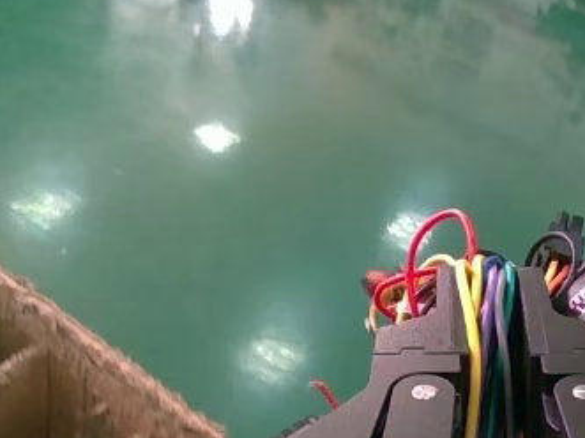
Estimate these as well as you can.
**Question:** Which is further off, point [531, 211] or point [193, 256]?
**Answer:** point [531, 211]

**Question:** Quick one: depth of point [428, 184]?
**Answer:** ~2.79 meters

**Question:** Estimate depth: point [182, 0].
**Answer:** ~3.68 meters

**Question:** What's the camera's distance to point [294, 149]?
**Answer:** ~2.80 meters

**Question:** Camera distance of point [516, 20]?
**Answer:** ~4.57 meters

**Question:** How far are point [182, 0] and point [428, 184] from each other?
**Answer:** ~1.56 meters

